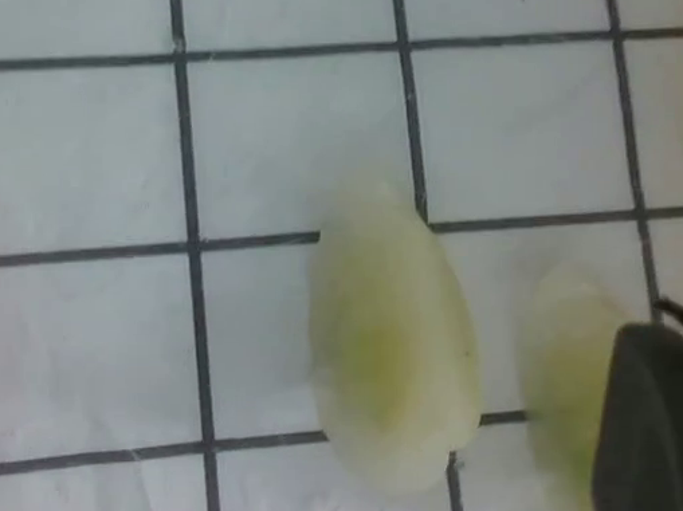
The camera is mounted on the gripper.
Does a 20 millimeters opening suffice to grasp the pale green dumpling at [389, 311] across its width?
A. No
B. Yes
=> A
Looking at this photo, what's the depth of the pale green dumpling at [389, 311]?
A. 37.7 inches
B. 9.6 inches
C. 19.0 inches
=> B
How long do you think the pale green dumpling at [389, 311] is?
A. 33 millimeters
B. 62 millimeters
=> B
